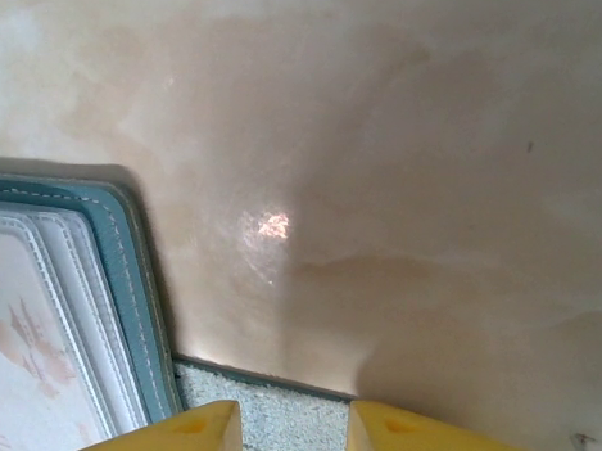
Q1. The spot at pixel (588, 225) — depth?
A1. ~0.063 m

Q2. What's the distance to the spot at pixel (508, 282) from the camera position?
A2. ~0.071 m

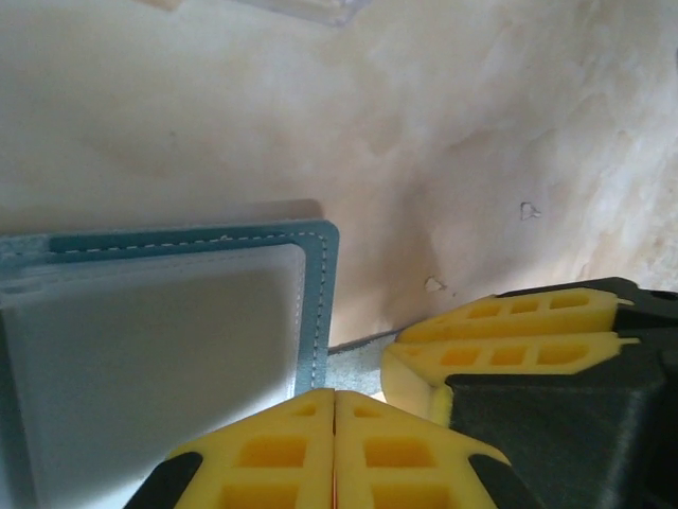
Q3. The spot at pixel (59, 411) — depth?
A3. ~0.079 m

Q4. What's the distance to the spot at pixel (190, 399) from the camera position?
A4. ~0.095 m

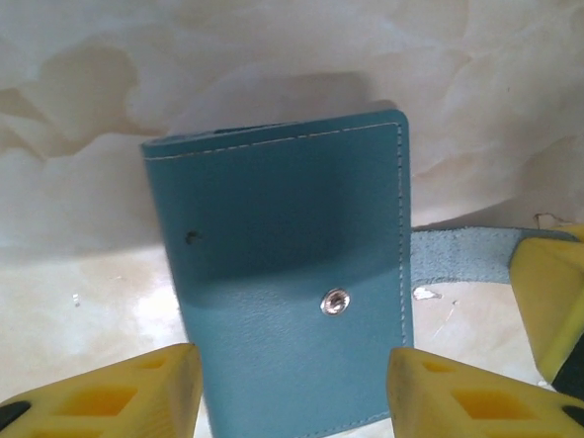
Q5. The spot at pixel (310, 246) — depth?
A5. ~0.108 m

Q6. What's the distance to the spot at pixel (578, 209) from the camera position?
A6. ~0.141 m

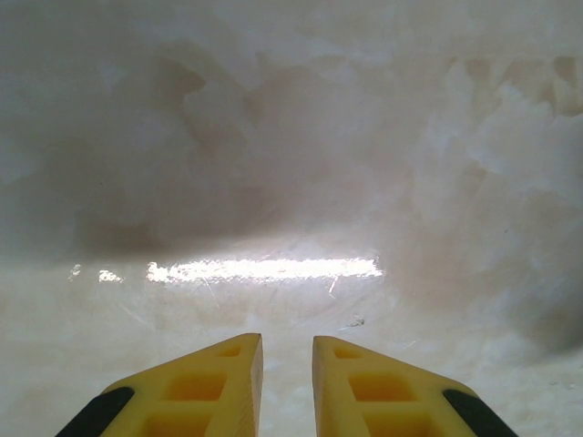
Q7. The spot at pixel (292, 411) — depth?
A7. ~0.154 m

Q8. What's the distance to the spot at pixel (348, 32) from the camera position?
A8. ~0.105 m

